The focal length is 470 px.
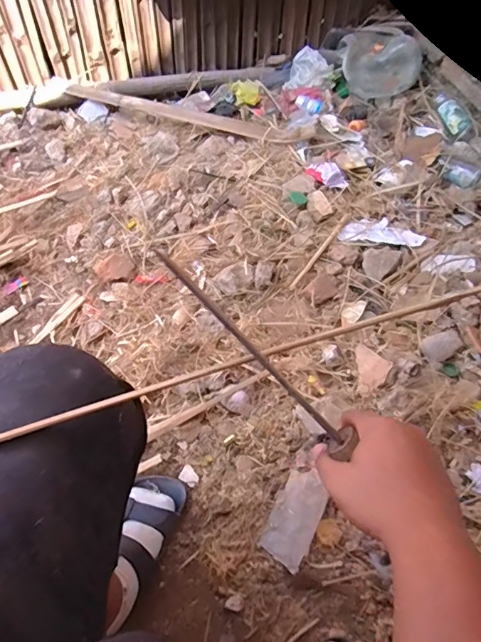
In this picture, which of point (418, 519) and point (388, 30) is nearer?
point (418, 519)

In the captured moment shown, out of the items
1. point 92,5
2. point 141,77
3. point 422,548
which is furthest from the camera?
point 141,77

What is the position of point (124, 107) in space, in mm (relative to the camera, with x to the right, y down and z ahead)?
(-320, -586, 1278)

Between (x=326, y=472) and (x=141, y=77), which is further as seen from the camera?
(x=141, y=77)

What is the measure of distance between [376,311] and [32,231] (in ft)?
2.555

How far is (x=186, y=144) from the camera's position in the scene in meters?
1.254

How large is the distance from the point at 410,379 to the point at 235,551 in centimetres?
42.3

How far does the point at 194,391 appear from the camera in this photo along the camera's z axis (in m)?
0.834

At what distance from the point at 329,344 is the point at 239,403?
21.0cm

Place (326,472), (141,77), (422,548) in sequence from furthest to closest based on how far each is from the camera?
(141,77), (326,472), (422,548)

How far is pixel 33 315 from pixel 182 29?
35.16 inches

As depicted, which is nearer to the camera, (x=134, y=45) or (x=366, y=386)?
(x=366, y=386)

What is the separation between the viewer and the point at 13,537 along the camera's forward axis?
349mm

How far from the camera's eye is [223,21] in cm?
129.3

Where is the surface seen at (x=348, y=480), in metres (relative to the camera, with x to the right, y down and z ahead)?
(0.082, 0.122, 0.355)

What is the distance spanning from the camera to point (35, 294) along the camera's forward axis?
0.999 m

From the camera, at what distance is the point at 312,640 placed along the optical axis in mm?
669

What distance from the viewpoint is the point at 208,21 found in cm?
128.2

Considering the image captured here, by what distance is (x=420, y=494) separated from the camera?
0.317 m

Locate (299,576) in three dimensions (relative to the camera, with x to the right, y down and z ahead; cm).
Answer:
(9.0, 38.9, 70.7)

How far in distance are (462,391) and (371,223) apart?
44.4 centimetres

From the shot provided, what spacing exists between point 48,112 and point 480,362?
1.205 metres

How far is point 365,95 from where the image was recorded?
53.57 inches
